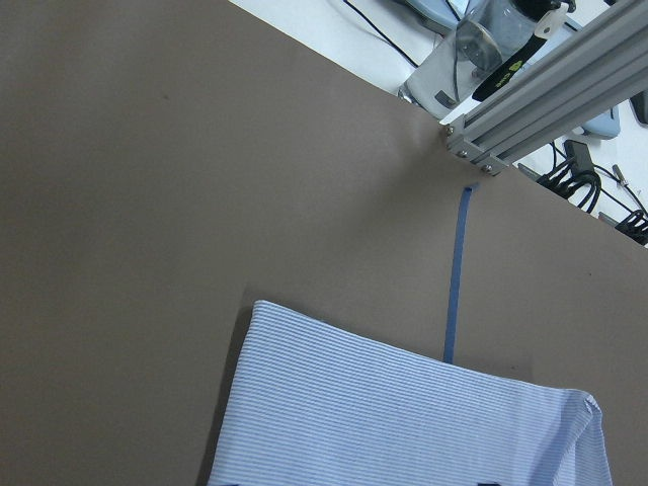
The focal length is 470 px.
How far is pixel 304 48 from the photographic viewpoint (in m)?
0.42

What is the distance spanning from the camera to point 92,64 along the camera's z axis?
32.3 centimetres

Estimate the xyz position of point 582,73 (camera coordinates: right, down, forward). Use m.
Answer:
(0.195, -0.130, 0.355)

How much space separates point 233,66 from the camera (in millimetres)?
378

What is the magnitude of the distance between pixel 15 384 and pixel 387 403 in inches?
9.23

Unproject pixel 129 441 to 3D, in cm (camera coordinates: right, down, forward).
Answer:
(-11.0, 11.1, 26.5)

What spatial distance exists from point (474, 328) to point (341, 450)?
0.17 m

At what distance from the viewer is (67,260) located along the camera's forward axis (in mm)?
279

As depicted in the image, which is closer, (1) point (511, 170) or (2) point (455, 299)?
(2) point (455, 299)

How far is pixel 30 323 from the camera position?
26.0cm

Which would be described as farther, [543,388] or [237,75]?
[543,388]

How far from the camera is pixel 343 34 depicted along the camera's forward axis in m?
0.60

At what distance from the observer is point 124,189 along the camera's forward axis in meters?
0.31

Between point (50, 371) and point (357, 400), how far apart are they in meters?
0.20

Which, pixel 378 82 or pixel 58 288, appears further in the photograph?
pixel 378 82

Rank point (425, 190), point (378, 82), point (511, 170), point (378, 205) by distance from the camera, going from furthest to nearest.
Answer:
point (378, 82), point (511, 170), point (425, 190), point (378, 205)

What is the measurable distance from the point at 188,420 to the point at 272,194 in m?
0.17

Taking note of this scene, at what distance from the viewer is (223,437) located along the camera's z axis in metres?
0.29

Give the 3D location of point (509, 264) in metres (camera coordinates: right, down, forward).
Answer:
(0.181, 0.019, 0.460)

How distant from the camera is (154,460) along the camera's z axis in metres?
0.27

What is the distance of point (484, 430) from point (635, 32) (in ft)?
1.02

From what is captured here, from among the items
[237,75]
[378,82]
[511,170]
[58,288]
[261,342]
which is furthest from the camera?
[378,82]

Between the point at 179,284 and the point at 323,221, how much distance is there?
0.405 feet
